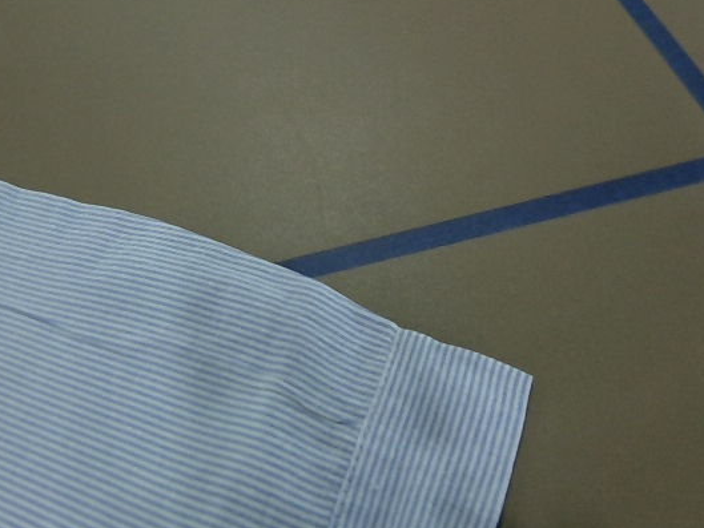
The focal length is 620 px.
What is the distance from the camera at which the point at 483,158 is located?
24.0cm

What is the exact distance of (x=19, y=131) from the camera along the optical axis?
10.65 inches

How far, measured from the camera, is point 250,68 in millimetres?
277

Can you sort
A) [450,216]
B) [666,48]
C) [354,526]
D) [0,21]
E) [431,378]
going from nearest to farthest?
[354,526], [431,378], [450,216], [666,48], [0,21]

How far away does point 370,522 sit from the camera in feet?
0.570

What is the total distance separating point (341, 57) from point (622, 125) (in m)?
0.121

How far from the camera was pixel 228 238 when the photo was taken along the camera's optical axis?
0.760 ft

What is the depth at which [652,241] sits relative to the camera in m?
0.215

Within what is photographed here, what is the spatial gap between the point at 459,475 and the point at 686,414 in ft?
0.227

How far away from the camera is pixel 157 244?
231mm

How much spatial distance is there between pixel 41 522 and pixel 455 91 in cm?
21.7

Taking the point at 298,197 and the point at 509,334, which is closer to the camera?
the point at 509,334

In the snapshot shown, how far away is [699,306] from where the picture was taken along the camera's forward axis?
0.202 metres

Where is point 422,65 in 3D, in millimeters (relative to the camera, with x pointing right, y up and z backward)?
(31, 87, -269)

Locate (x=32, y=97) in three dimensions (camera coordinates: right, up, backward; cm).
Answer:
(-15.0, 7.8, -28.1)

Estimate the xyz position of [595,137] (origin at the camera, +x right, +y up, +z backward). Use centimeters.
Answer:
(9.4, 4.9, -24.0)

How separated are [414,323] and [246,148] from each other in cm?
10.4

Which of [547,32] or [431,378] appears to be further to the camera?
[547,32]

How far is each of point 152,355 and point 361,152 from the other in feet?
0.366

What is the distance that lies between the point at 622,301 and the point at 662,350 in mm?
19

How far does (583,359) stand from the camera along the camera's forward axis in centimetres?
19.6

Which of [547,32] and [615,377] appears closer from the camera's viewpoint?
[615,377]

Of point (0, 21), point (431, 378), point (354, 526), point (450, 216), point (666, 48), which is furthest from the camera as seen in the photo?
point (0, 21)
